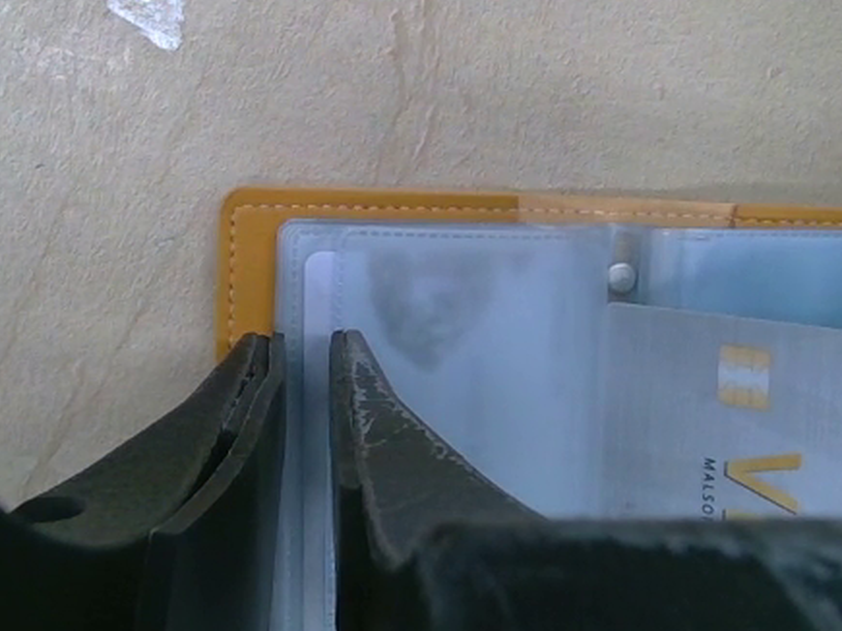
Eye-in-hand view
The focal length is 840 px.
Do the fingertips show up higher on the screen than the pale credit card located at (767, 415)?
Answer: Yes.
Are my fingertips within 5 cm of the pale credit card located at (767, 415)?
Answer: No.
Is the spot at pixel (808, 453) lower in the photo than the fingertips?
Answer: Yes.
